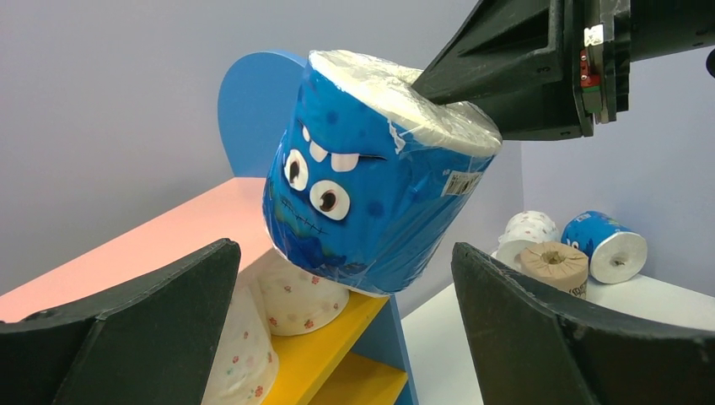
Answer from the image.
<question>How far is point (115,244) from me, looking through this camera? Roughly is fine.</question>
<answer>Around 34 cm.</answer>
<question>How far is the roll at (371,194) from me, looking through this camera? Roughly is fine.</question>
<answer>Around 17 cm.</answer>
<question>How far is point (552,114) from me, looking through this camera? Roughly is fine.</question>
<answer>Around 21 cm.</answer>
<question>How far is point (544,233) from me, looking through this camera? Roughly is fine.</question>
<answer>Around 74 cm.</answer>
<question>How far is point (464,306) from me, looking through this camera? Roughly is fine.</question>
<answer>Around 13 cm.</answer>
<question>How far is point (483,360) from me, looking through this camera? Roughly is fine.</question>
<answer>Around 11 cm.</answer>
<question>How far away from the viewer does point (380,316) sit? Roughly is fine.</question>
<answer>Around 44 cm.</answer>
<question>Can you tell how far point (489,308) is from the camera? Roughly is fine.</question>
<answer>Around 11 cm.</answer>
